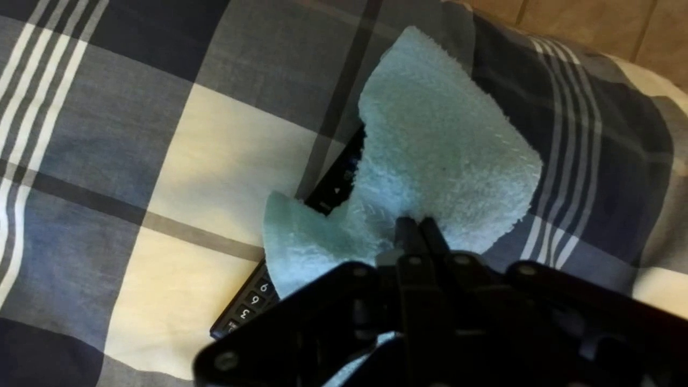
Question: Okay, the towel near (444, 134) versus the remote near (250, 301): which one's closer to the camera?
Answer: towel

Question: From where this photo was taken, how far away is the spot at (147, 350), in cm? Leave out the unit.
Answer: 21.5

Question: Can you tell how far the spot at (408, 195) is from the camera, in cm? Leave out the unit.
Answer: 16.4

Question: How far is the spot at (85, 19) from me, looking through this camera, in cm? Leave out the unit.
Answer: 21.4

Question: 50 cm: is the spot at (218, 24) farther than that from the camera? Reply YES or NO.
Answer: NO.

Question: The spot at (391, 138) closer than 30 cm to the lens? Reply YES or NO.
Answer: YES.

